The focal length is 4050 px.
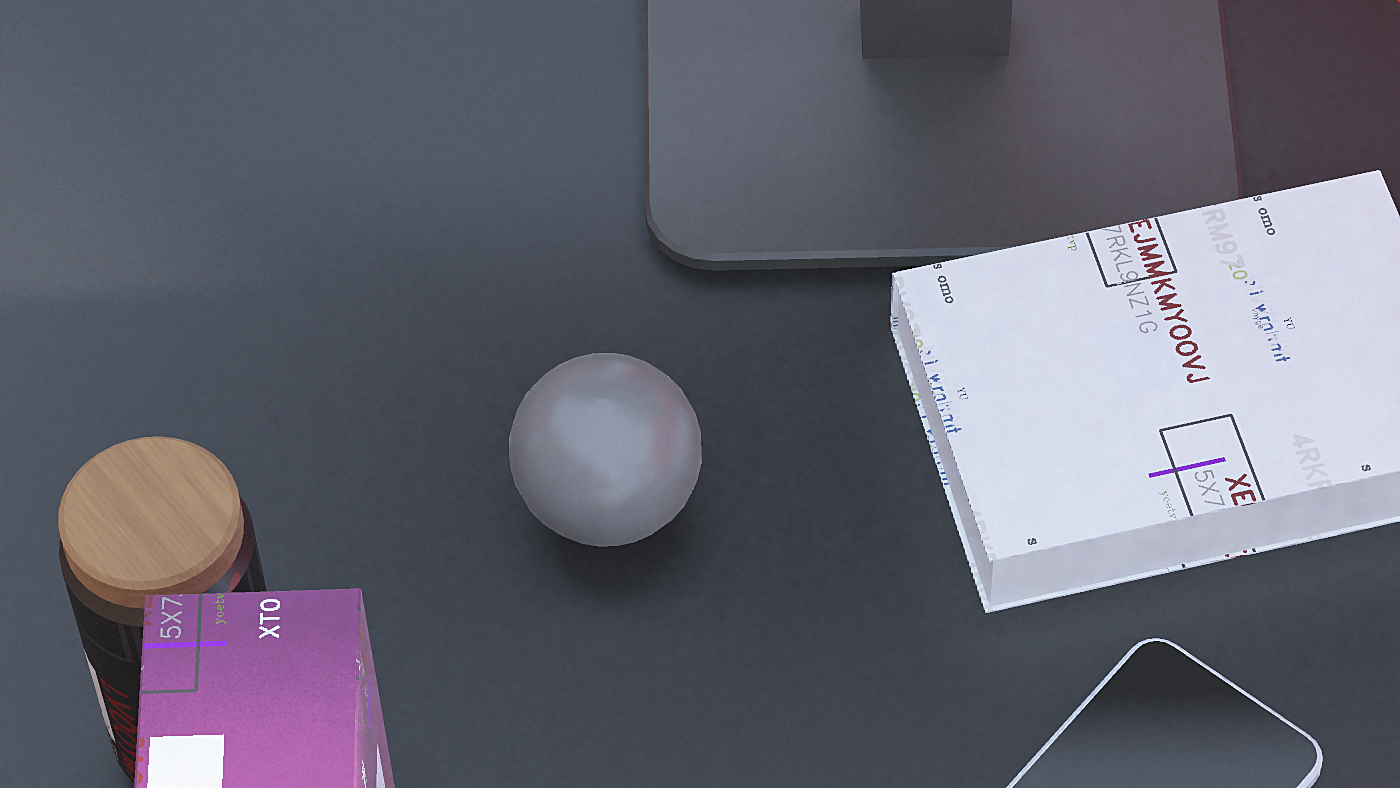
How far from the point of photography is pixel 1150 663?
4.517ft

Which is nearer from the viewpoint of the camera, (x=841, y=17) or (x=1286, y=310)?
(x=1286, y=310)

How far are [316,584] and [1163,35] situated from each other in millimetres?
386

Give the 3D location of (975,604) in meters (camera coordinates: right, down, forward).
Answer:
(0.095, 0.073, 1.401)

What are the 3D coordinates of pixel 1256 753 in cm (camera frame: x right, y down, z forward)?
(18.6, 12.0, 135.7)

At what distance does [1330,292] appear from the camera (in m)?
1.429

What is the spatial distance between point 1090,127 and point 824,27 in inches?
4.31

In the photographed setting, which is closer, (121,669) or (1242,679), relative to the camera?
(121,669)

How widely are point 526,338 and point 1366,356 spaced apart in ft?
0.985

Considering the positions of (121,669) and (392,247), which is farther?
(392,247)

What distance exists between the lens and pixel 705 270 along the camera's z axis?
1482 millimetres

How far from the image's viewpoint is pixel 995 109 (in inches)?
59.40

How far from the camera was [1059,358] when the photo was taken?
141.6cm

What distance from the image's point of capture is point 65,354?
1.467 metres

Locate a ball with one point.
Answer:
(605, 449)

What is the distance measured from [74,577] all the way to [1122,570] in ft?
1.203

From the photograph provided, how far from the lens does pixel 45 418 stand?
57.14 inches

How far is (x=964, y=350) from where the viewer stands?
1418 millimetres
